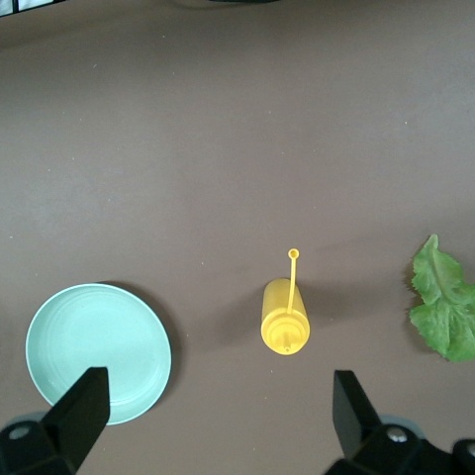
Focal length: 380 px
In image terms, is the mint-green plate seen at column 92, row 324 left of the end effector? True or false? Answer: True.
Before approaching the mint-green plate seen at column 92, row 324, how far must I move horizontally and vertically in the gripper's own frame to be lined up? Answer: 20.3 centimeters to the left, 9.9 centimeters down.
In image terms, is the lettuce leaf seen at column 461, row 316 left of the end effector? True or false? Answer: False.
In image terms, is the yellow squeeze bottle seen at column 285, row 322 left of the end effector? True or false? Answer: False.
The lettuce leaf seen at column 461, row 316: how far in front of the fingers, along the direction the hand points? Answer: ~32.2 centimeters.
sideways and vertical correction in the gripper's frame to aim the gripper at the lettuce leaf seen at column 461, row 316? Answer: 29.0 centimeters to the right, 7.9 centimeters down.
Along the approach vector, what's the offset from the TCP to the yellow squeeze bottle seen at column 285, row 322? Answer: ~20.0 centimeters.
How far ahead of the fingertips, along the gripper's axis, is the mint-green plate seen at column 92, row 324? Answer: ~35.6 centimeters.
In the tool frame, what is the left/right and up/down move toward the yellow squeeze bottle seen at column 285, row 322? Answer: 4.7 centimeters to the right, 4.3 centimeters down.
